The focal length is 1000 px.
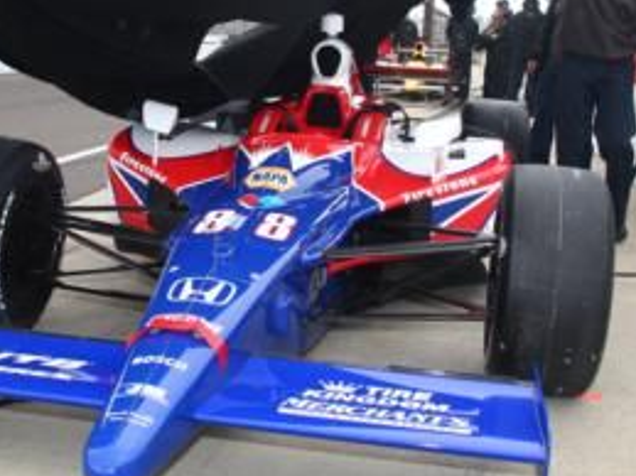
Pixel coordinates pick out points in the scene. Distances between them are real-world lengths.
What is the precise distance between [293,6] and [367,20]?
0.85 meters

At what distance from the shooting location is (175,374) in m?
2.30

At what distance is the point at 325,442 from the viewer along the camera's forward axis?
2.91 meters

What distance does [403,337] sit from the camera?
389cm

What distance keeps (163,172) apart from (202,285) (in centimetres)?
152

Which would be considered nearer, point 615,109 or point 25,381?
point 25,381

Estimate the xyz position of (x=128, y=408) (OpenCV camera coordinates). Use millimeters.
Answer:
(-419, 375, 2216)

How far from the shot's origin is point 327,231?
324cm

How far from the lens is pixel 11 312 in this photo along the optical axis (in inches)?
138

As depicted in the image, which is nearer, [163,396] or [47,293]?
[163,396]

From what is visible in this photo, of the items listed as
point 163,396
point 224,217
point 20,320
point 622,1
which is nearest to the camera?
point 163,396

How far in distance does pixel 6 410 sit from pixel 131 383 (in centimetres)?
93

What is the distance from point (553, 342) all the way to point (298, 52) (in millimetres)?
2133

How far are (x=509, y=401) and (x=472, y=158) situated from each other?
1.90 m

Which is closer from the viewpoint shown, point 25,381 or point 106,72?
point 25,381

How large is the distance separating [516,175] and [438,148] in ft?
2.18

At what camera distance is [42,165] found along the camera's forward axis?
360 centimetres

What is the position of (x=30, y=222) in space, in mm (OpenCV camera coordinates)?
(-1043, -58, 3572)

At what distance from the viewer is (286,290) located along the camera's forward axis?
9.63 ft

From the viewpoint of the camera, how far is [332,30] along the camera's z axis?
4351 millimetres

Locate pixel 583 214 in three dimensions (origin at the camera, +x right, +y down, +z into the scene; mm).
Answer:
(813, -77, 3150)

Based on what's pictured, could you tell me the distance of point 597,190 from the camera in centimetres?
323

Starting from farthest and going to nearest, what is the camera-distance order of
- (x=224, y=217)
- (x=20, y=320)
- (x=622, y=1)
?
(x=622, y=1), (x=20, y=320), (x=224, y=217)
